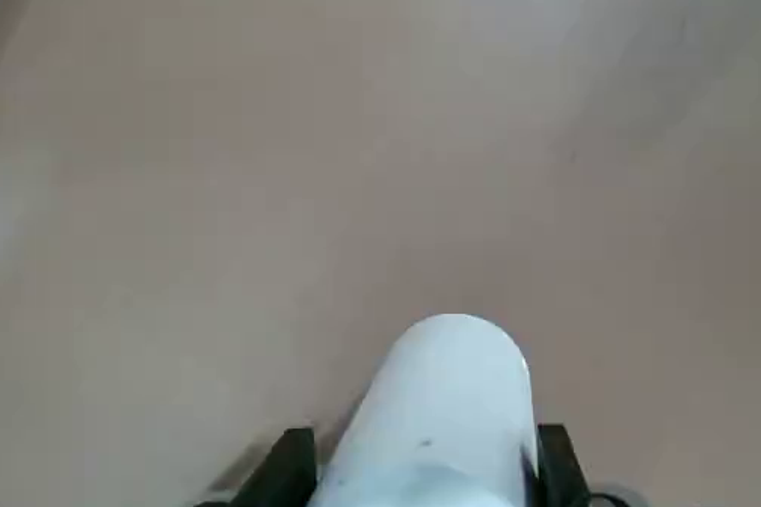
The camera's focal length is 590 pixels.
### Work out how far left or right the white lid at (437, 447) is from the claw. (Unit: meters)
0.004 to the right

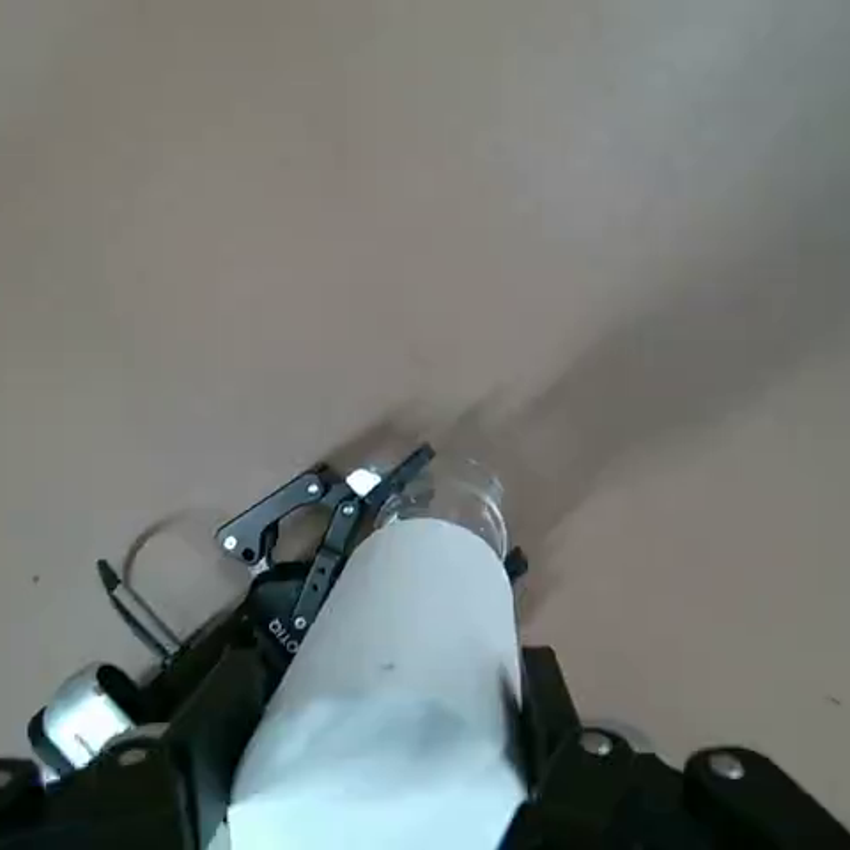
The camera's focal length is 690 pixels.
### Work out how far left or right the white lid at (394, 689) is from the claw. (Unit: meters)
0.002 to the right

